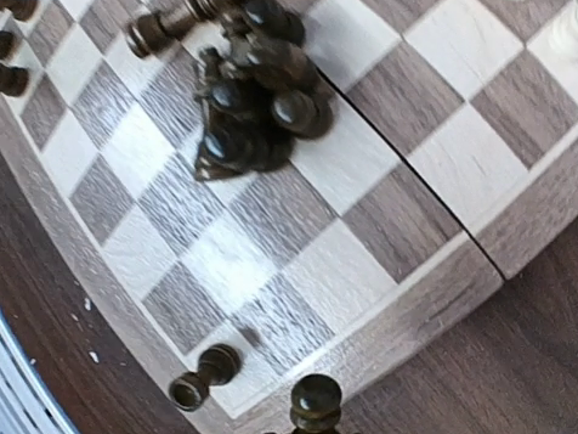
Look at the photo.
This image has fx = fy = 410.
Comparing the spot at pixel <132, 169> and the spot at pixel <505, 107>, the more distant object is the spot at pixel <132, 169>.
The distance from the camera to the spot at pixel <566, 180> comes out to 11.5 centimetres.
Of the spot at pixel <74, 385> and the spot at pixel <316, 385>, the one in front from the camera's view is the spot at pixel <316, 385>.
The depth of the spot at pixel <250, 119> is 12.2 centimetres.
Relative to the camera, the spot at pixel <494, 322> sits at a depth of 15.0 centimetres.
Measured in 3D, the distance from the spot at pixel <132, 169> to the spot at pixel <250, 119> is 6.7 centimetres.
